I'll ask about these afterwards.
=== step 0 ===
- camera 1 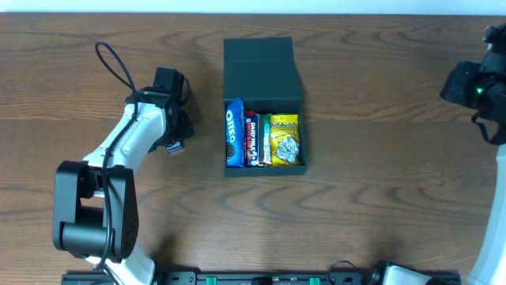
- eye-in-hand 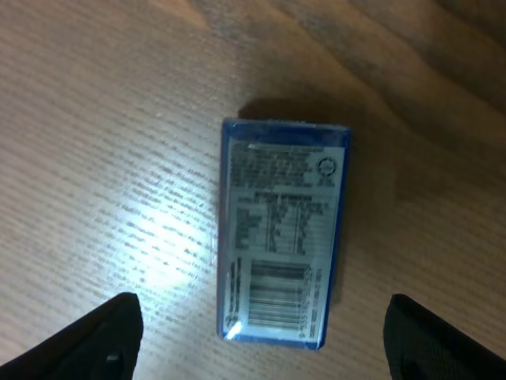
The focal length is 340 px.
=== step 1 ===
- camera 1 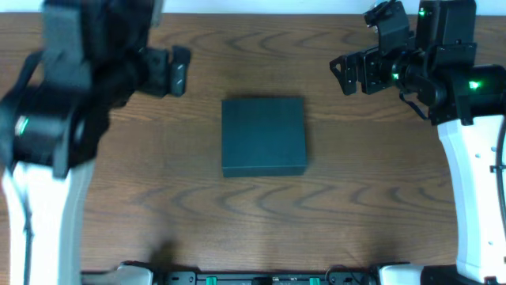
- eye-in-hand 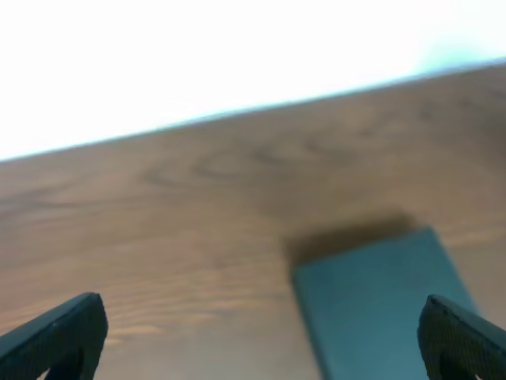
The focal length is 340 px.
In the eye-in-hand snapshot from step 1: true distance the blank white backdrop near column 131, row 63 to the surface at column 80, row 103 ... 12.1 centimeters
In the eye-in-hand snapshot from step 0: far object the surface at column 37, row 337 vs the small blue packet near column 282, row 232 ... The surface at column 37, row 337
